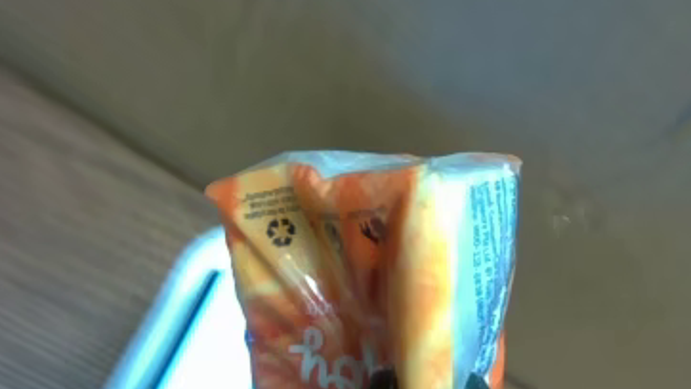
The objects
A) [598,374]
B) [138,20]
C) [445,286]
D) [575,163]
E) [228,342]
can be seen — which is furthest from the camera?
[598,374]

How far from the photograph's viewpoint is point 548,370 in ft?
1.09

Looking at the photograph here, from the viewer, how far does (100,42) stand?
0.29 meters

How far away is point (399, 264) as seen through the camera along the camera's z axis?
89mm

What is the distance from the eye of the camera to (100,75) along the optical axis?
311 millimetres

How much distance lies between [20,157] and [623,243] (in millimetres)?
272

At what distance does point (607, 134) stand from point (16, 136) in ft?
0.86

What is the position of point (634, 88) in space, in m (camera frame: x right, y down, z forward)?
(0.098, -0.036, 0.198)

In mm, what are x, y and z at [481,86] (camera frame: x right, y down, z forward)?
(51, -40, 224)

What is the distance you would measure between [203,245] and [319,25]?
9.1cm

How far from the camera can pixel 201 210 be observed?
0.32 m

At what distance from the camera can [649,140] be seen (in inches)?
8.23

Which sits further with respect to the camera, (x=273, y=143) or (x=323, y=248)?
(x=273, y=143)

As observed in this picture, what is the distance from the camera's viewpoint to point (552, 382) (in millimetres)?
332

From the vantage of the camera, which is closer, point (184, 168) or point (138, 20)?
point (138, 20)

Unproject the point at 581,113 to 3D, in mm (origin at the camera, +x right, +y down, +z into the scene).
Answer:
(85, -29, 213)

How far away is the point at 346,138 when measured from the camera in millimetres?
272

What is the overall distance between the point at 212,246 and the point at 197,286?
0.046ft

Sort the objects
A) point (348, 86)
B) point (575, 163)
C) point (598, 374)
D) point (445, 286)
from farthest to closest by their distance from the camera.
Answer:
point (598, 374) > point (348, 86) > point (575, 163) > point (445, 286)

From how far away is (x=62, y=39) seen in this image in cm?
30.4

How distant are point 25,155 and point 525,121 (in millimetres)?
227

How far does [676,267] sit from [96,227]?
0.26 meters

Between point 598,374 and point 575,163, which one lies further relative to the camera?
point 598,374
